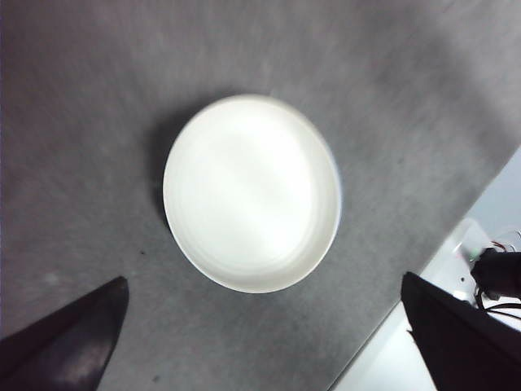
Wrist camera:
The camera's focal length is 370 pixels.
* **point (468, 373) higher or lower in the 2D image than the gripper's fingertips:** lower
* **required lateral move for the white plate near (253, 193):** left
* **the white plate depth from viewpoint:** 40.7 cm
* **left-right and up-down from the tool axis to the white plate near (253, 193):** 1.6 cm to the left, 6.9 cm down
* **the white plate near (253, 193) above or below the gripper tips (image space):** above
